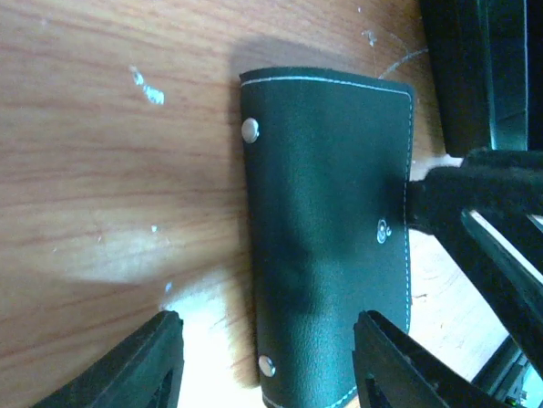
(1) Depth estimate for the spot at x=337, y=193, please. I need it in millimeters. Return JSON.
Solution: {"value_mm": 109}
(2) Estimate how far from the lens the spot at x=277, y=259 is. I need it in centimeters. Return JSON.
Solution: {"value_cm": 10.5}
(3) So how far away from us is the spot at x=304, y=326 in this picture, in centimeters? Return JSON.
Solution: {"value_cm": 10.8}
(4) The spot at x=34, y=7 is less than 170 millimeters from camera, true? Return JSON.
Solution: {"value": true}
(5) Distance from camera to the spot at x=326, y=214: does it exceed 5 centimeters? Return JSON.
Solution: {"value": true}
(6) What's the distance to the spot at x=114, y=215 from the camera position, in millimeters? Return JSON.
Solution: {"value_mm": 83}
